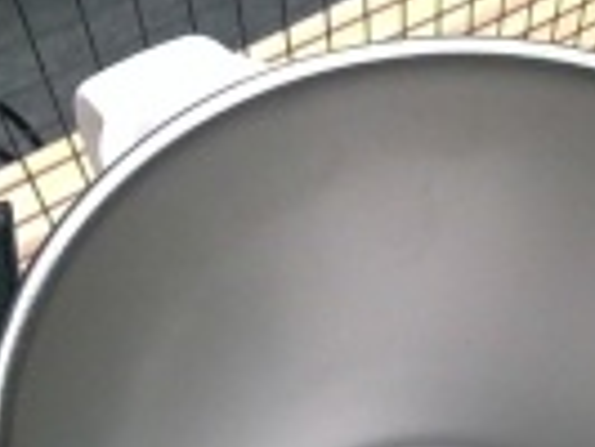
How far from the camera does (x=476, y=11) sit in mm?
428

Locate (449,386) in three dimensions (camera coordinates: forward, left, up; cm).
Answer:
(11.8, -1.9, -2.0)

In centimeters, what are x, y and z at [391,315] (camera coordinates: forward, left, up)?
(11.4, -1.1, -1.1)

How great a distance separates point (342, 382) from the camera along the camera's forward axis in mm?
116

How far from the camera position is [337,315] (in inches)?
4.43

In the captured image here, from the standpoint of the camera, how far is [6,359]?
0.086 meters

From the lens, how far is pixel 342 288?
0.365 feet

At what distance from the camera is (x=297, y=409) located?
0.115m

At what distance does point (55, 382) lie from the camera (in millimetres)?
90

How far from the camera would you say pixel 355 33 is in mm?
427

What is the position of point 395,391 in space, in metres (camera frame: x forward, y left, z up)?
(0.118, -0.012, -0.020)

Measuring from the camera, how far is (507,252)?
0.358 ft
